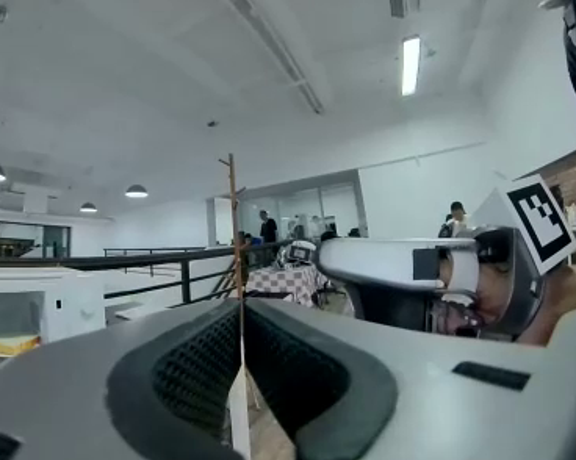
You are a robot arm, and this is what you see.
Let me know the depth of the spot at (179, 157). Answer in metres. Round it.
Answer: About 5.1 metres.
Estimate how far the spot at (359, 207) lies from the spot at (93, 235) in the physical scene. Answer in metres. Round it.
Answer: About 7.4 metres.
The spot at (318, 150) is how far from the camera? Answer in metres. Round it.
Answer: About 4.4 metres.
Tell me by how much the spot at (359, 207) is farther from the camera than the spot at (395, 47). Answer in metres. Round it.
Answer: About 2.9 metres.
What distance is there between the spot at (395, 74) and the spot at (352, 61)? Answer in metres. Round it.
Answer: About 0.9 metres.
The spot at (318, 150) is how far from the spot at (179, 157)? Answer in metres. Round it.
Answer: About 3.3 metres.
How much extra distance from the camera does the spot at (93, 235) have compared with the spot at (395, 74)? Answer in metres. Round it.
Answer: About 2.2 metres.
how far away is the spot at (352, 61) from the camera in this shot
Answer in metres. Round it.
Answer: About 3.1 metres.
